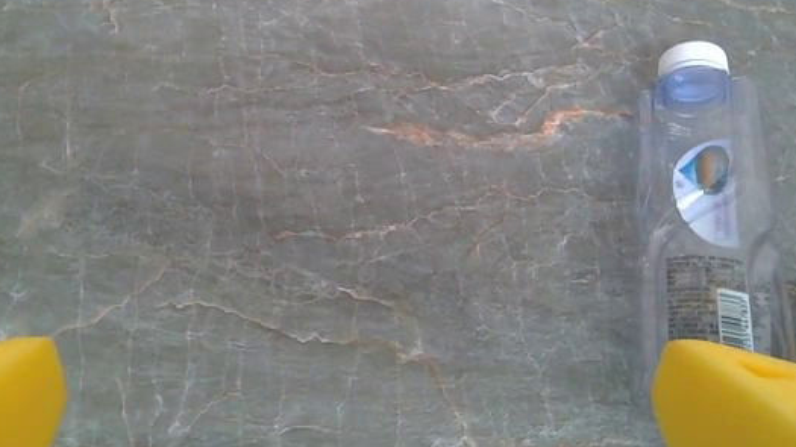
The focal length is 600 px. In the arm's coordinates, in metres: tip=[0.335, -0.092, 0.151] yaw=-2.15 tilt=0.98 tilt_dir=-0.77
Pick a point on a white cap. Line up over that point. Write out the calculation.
White cap: pixel (693, 52)
Going straight down, the gripper lands at: (257, 430)
Gap right in the picture ≈ 0.201 m
Gap up in the picture ≈ 0.172 m
Picture right, in the arm's axes = (cos(yaw), sin(yaw)) = (cos(-2.15), sin(-2.15)) = (-0.547, -0.837)
Picture up, in the arm's axes = (-sin(yaw), cos(yaw)) = (0.837, -0.547)
Move = gap right * picture right + gap up * picture up = 0.201 * (-0.547, -0.837) + 0.172 * (0.837, -0.547) = (0.034, -0.262) m
New position = tip + move = (0.335, -0.092) + (0.034, -0.262) = (0.369, -0.354) m
Length of the move = sqrt(0.034^2 + (-0.262)^2) = 0.264 m
Lined up already (within 0.02 m)? 0.264 >= 0.02, so no
